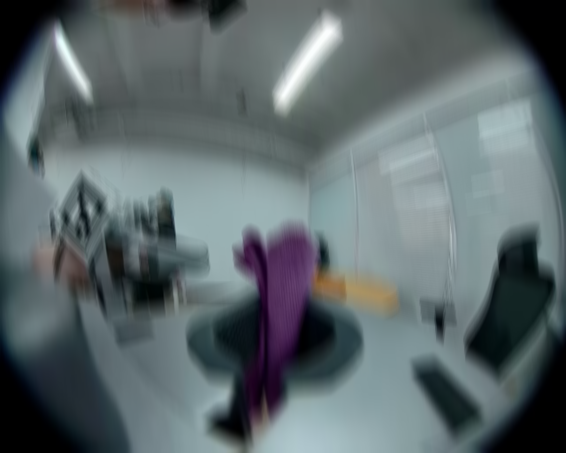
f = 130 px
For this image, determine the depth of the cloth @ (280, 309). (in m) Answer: 0.08 meters.
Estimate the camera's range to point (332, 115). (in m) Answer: 2.27 meters.
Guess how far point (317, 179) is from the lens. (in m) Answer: 2.67 meters.
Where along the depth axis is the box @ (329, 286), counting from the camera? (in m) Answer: 0.91 meters.
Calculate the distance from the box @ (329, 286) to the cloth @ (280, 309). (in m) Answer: 0.98 meters.
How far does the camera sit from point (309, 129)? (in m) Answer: 2.70 meters.
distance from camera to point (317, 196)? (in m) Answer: 2.63 meters.
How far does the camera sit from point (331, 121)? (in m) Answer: 2.33 meters.
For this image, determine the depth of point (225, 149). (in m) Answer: 2.45 meters.
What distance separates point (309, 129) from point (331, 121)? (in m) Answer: 0.54 meters.
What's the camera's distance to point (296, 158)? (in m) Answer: 2.67 meters.
